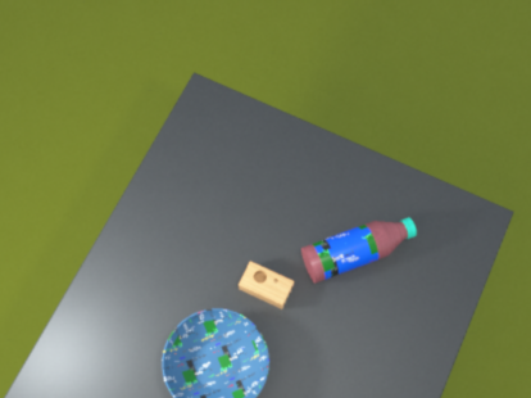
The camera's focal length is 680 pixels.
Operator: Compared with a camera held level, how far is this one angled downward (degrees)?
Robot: 70
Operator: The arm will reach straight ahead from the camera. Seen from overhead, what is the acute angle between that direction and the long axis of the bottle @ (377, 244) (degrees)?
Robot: 68
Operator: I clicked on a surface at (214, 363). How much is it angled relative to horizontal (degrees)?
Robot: 0
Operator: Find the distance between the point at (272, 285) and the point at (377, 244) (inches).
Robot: 7
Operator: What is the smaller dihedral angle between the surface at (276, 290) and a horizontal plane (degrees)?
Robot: 1
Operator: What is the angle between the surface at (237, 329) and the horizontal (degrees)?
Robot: 44
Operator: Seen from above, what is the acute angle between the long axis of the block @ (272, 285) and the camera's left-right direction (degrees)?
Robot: 25
